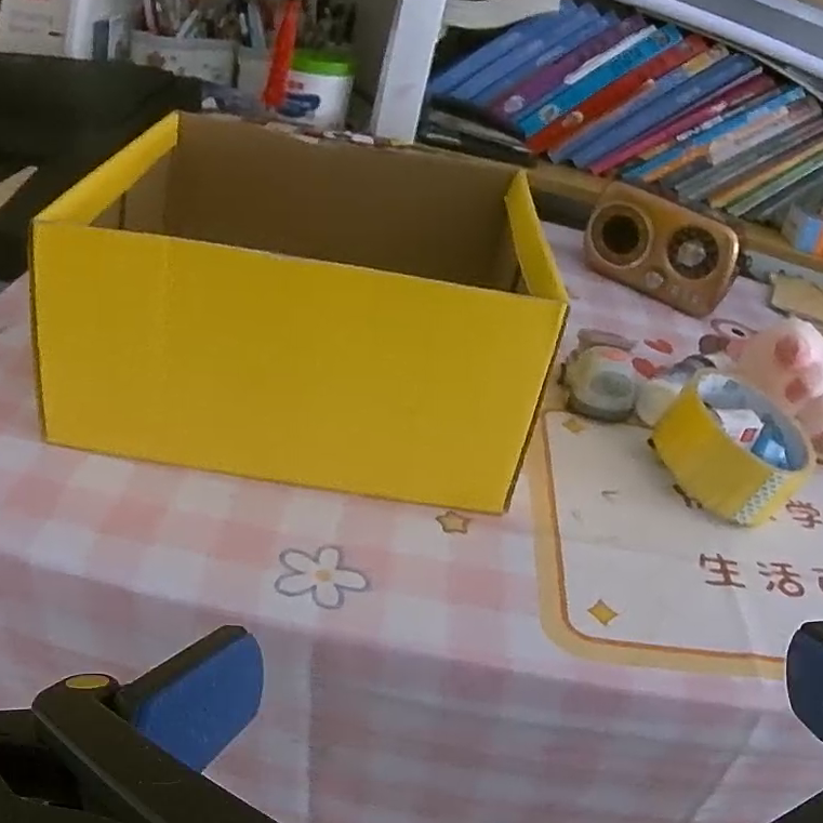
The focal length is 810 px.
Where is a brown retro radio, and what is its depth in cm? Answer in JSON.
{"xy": [663, 247], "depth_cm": 68.8}
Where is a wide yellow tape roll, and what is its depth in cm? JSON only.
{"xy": [733, 461], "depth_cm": 43.1}
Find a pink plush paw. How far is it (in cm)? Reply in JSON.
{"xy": [812, 382], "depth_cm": 51.5}
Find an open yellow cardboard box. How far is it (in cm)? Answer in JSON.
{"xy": [299, 349], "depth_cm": 33.9}
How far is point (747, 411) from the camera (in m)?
0.453
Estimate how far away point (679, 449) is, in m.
0.450
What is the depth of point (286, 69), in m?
0.752
